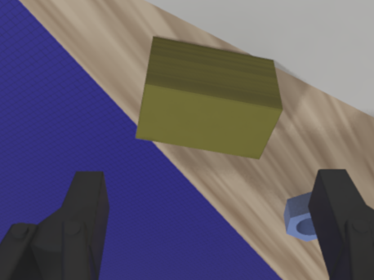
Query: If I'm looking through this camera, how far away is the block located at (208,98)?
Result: about 15.9 cm
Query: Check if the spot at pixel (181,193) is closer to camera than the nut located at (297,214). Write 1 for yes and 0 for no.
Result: 0
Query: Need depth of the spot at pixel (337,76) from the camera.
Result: about 19.1 cm
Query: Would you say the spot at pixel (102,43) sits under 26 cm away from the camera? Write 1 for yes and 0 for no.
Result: 1
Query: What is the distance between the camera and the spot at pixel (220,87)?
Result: about 16.3 cm
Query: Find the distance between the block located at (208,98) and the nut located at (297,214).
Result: about 11.2 cm
